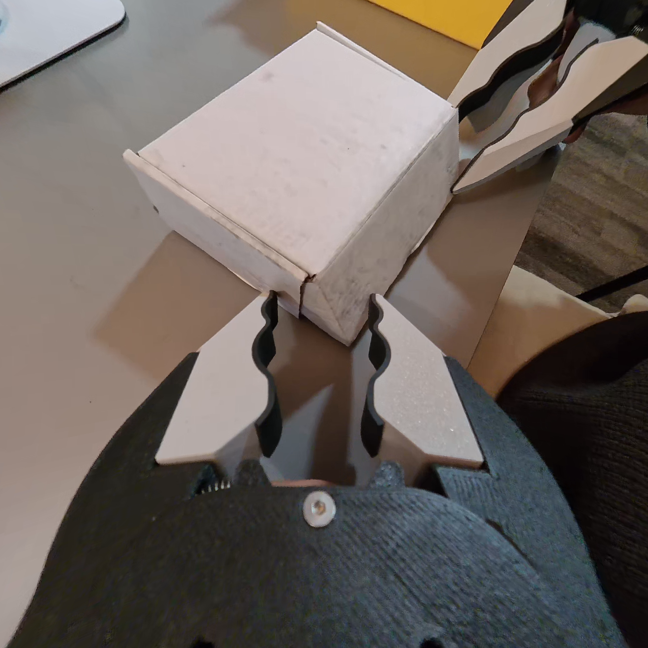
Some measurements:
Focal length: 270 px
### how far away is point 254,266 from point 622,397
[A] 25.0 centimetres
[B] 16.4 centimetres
[A] 25.0 centimetres

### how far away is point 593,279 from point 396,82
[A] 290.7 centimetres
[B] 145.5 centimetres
[B] 145.5 centimetres

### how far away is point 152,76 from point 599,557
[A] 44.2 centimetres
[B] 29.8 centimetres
[A] 44.2 centimetres

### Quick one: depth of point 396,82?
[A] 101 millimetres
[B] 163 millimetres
[B] 163 millimetres

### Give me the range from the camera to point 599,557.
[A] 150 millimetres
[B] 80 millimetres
[A] 150 millimetres

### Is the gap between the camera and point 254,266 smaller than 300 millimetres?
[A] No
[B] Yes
[B] Yes

